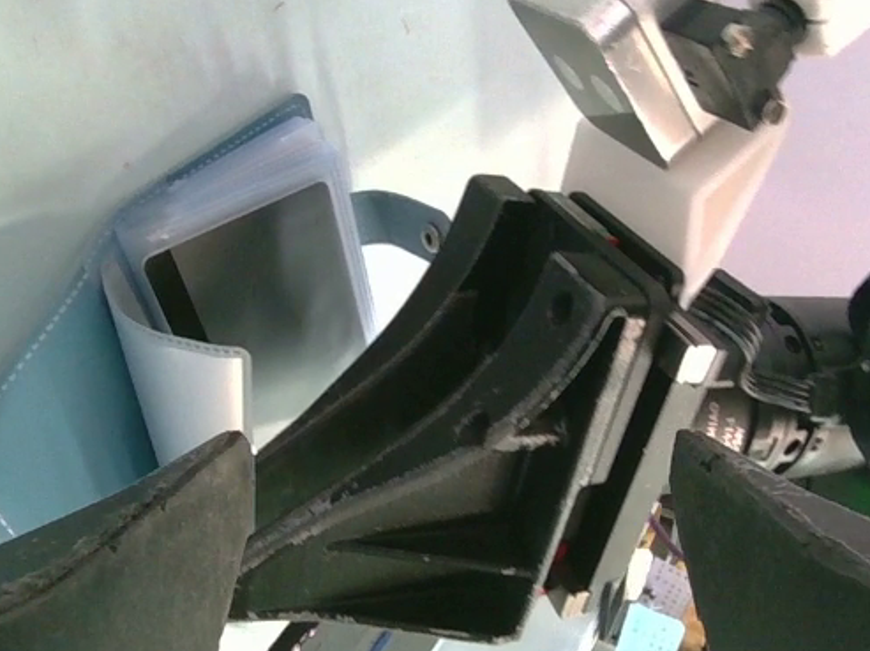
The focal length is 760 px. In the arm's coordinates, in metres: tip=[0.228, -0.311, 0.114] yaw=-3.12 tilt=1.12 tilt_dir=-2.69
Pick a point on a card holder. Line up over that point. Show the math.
Card holder: pixel (45, 441)
Where the gripper would land: (153, 353)
Offset right in the image: about -0.019 m
Offset up in the image: about -0.022 m
Image right, in the arm's axes = (cos(yaw), sin(yaw)) = (cos(-3.12), sin(-3.12)) = (-1.000, -0.022)
Image up, in the arm's axes = (-sin(yaw), cos(yaw)) = (0.022, -1.000)
Move = offset right * image right + offset up * image up = -0.019 * (-1.000, -0.022) + (-0.022) * (0.022, -1.000) = (0.019, 0.022) m
Goal = tip + move = (0.228, -0.311) + (0.019, 0.022) = (0.247, -0.289) m
Distance to move = sqrt(0.019^2 + 0.022^2) = 0.029 m
Lined up already (within 0.02 m)? 0.029 >= 0.02, so no
